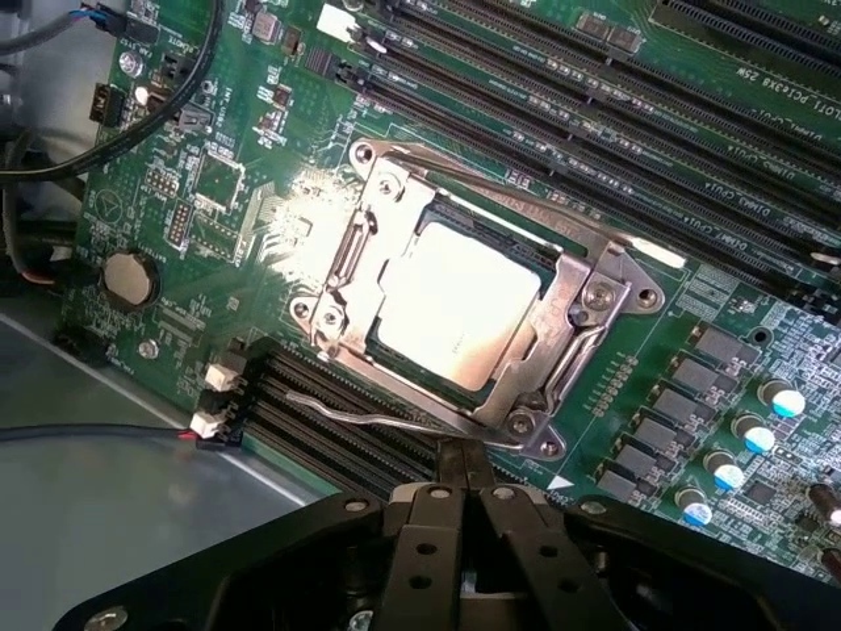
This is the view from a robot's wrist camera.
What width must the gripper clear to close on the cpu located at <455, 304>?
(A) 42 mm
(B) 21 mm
(A)
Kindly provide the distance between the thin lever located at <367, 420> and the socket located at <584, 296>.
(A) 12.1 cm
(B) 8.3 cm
(B)
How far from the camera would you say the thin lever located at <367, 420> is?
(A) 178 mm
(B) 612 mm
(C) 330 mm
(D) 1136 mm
(A)
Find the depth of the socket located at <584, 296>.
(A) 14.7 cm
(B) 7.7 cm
(A)
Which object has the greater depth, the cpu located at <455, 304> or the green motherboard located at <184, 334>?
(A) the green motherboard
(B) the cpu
(A)
